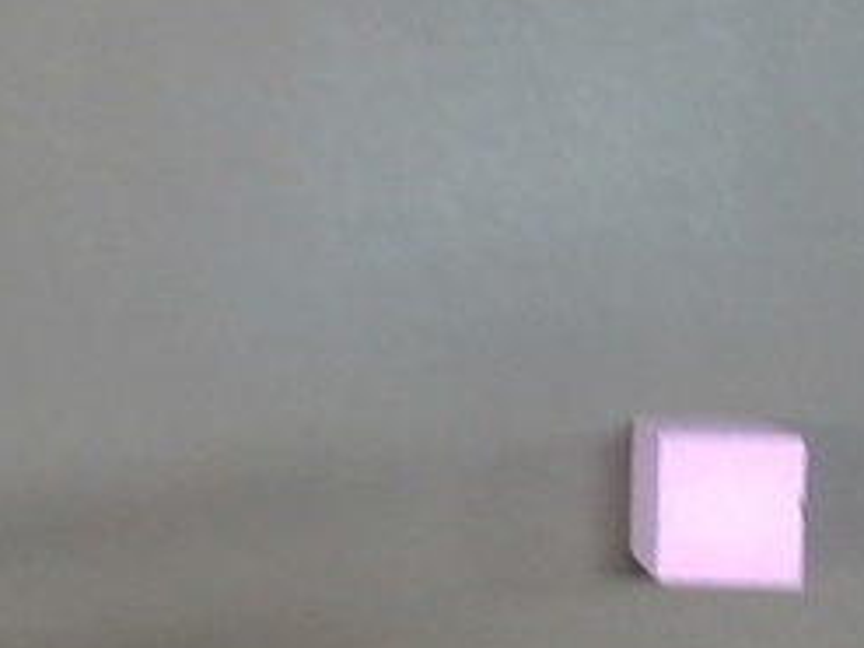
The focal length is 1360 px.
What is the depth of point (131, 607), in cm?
64.5
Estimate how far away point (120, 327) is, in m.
0.636
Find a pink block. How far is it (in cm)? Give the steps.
Position in the image: (715, 520)
Edges: (635, 501), (802, 509)
Apparent size = sqrt((802 - 635)**2 + (509 - 501)**2) = 167 px
Actual size ~ 6.9 cm
Distance = focal length * actual size / apparent size = 1360 * 6.9 / 167 = 56.2 cm
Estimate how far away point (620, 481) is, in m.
0.627
